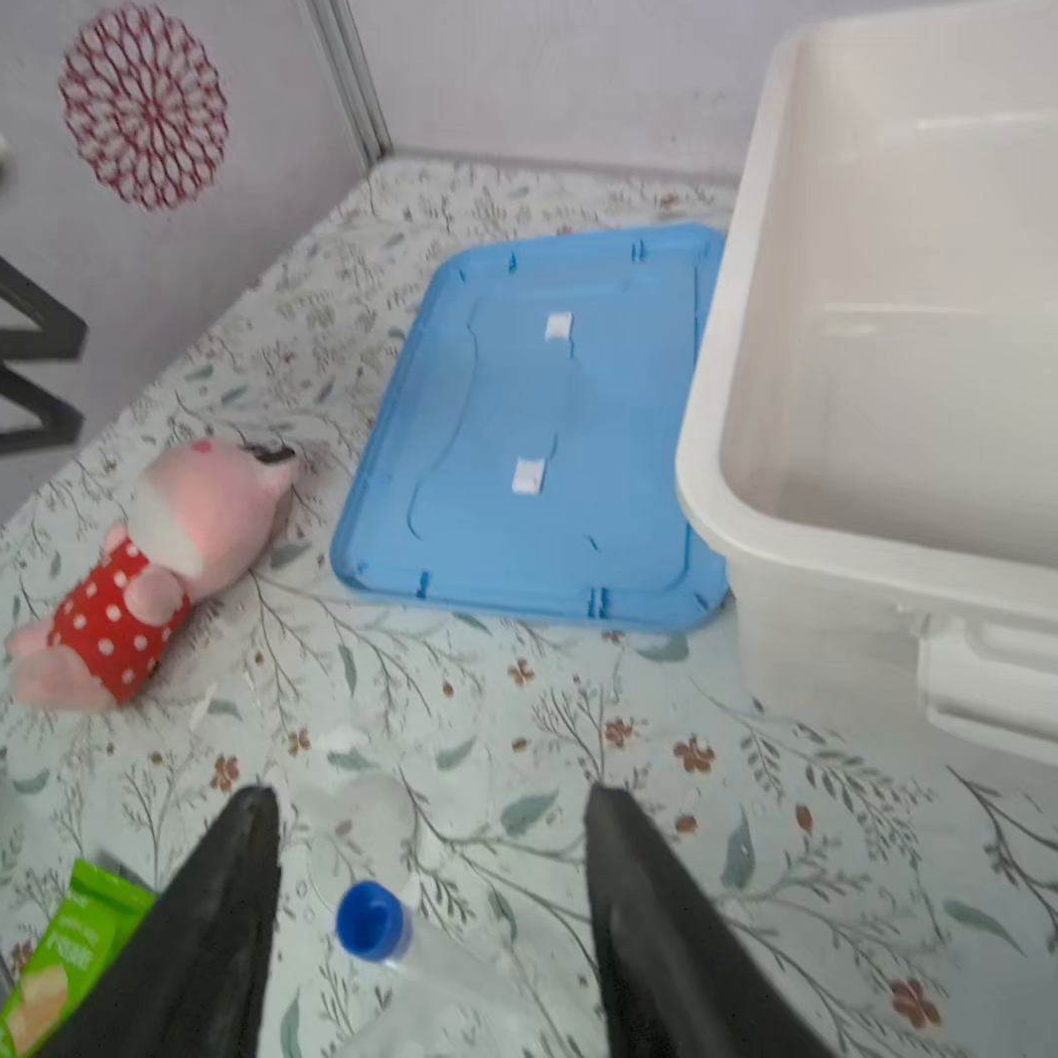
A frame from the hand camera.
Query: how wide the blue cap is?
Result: 18mm.
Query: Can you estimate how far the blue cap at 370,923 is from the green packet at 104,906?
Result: 253mm.
